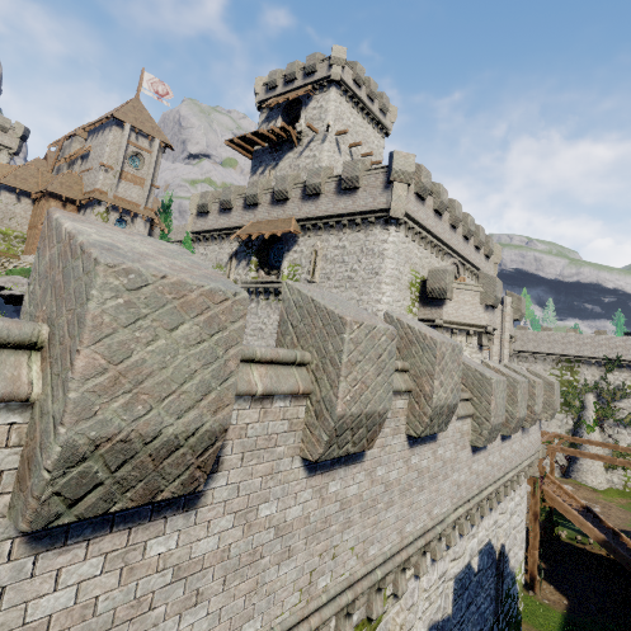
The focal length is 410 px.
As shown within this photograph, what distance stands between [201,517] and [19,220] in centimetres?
4906

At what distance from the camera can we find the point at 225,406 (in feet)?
12.1

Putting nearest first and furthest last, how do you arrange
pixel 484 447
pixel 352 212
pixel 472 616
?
pixel 484 447
pixel 472 616
pixel 352 212

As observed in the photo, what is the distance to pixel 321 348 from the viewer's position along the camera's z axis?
5.32 meters

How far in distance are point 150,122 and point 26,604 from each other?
5244 cm

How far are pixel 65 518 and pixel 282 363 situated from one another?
256cm

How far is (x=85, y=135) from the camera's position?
4881 centimetres

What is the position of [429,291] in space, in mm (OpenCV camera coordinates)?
(7332, -1613, 25383)

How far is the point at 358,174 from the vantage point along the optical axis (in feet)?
79.9

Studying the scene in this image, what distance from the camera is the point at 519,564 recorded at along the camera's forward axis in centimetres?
1784

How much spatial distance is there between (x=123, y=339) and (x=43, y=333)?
62 cm

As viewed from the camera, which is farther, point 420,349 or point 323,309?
point 420,349

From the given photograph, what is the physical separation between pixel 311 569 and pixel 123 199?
151ft

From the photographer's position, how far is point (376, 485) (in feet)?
22.5

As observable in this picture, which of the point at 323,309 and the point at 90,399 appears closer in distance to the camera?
the point at 90,399

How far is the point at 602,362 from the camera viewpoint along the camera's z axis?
146 feet

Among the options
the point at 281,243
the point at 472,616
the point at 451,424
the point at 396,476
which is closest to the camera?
the point at 396,476

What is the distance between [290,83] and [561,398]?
4609 cm

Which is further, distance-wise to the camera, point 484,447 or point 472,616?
point 472,616

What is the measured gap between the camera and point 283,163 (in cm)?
3820

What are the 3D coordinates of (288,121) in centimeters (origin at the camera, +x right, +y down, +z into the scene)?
(-265, -1994, 4016)

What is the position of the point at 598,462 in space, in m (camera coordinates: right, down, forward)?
(30.73, 15.78, 43.49)

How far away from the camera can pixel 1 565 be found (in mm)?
3005
